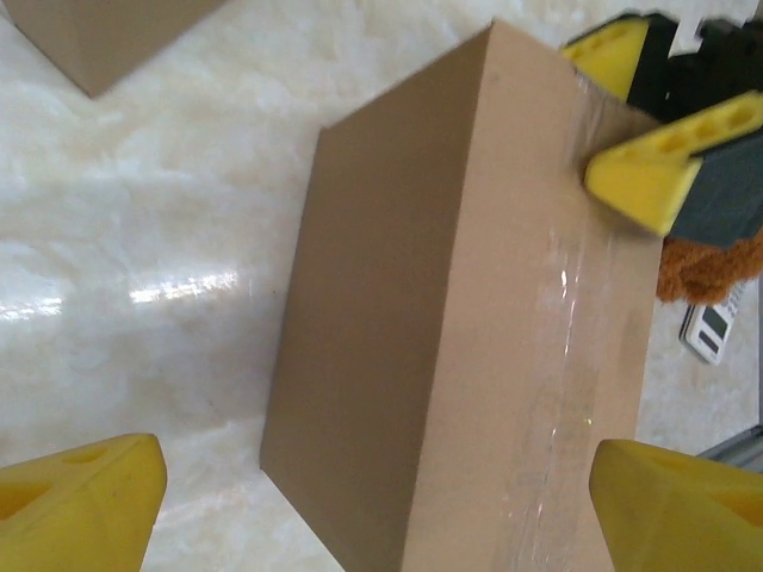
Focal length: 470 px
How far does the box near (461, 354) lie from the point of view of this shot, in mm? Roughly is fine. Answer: The depth is 174 millimeters.
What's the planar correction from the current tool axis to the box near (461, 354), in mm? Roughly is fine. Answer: Move the gripper 31 millimeters right and 26 millimeters down.
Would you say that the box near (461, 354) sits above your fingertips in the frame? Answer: Yes.
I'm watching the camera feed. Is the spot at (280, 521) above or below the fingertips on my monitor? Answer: In the photo, the spot at (280, 521) is below the fingertips.
